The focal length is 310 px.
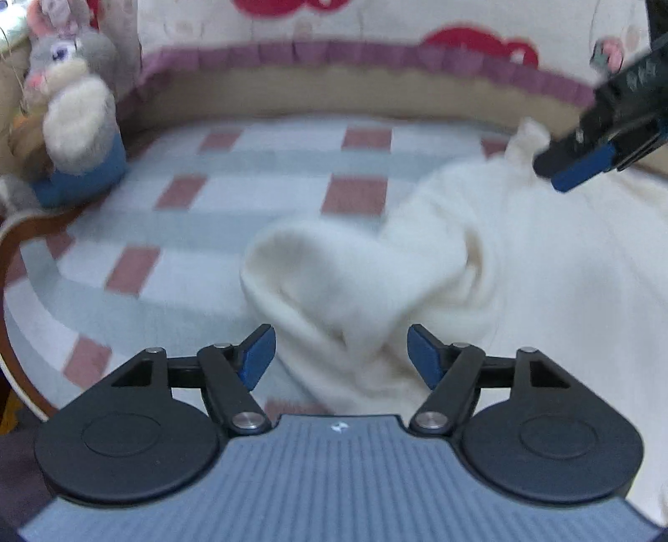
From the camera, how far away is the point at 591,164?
16.6 centimetres

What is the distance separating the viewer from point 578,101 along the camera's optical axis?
1.169 ft

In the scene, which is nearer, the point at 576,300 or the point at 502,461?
the point at 502,461

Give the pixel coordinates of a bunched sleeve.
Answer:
(329, 271)

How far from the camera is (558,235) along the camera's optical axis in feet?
0.912

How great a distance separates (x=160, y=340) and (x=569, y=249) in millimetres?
418

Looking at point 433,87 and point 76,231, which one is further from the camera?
point 433,87

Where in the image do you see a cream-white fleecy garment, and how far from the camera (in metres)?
(530, 292), 0.248 metres

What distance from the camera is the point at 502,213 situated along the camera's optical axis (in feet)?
0.934

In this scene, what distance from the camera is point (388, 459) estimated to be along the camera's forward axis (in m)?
0.053

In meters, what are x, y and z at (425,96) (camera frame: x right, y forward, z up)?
(0.137, 0.434, 0.281)

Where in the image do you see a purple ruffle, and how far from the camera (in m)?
(334, 54), 0.399 m

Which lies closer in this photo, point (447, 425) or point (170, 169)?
point (447, 425)

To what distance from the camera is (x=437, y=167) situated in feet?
1.211

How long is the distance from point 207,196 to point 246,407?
13.55 inches

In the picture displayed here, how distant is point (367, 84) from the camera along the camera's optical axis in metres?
0.436

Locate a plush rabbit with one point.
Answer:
(70,104)

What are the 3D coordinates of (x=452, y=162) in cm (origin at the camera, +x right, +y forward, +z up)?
(14.8, 37.7, 14.4)

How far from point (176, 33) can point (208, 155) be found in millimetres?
222

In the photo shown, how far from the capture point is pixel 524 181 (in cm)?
30.8

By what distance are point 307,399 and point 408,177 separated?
273mm
